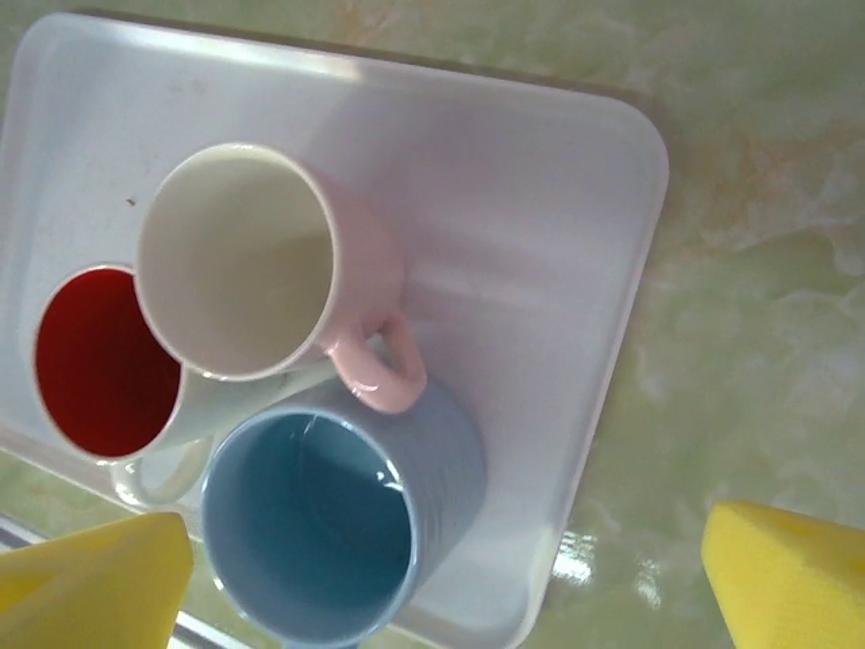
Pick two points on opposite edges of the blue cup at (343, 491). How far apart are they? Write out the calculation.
Actual size ≈ 12.1 cm
Edges: (238, 605), (440, 387)
Size in pixels = √((440 - 238)² + (605 - 387)²) = 297 px
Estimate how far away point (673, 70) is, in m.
0.23
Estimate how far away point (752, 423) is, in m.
0.23
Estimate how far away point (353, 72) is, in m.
0.27
